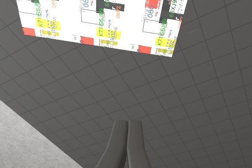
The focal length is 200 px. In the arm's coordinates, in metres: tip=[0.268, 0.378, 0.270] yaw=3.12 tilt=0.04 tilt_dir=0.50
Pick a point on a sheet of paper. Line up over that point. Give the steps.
Sheet of paper: pixel (105, 14)
Where the gripper would land: (145, 2)
Gap right in the picture ≈ -0.072 m
Gap up in the picture ≈ -0.021 m
Picture right, in the arm's axes = (cos(yaw), sin(yaw)) = (cos(3.12), sin(3.12)) = (-1.000, 0.022)
Picture up, in the arm's axes = (-sin(yaw), cos(yaw)) = (-0.022, -1.000)
Move = gap right · picture right + gap up · picture up = -0.072 · (-1.000, 0.022) + (-0.021) · (-0.022, -1.000) = (0.072, 0.019) m
New position = tip + move = (0.268, 0.378) + (0.072, 0.019) = (0.340, 0.397) m
Distance to move = √(0.072² + 0.019²) = 0.074 m
Already lined up (within 0.02 m)? 0.074 ≥ 0.02, so no
